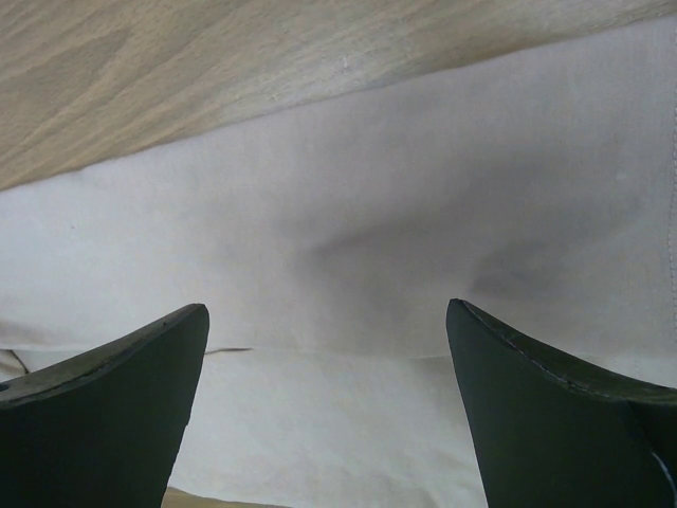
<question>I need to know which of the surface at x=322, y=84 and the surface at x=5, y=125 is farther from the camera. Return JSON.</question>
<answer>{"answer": "surface at x=5, y=125"}</answer>
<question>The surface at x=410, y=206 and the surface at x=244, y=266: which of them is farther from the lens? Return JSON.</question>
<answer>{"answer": "surface at x=244, y=266"}</answer>
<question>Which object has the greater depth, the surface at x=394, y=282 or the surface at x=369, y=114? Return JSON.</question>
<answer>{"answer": "surface at x=394, y=282"}</answer>
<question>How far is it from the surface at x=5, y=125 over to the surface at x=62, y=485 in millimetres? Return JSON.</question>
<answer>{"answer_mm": 224}</answer>
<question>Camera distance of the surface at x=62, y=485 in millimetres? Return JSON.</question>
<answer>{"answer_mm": 73}</answer>
